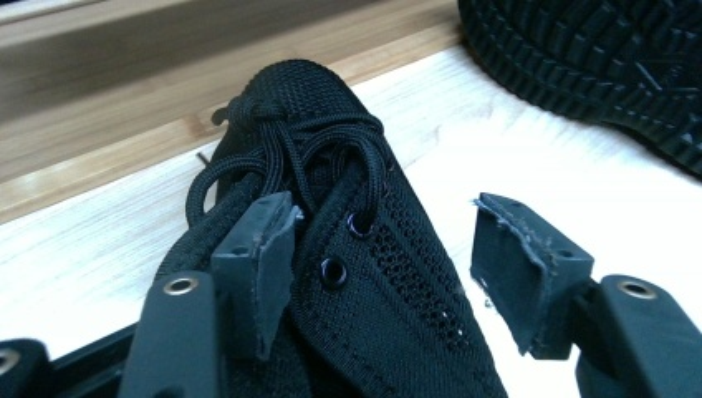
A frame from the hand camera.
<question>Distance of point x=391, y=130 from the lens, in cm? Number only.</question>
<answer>24.8</answer>
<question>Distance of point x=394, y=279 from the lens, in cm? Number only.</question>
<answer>11.7</answer>
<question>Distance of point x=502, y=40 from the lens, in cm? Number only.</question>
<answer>26.0</answer>
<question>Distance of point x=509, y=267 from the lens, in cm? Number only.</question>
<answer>8.6</answer>
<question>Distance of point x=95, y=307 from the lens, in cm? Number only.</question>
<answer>17.9</answer>
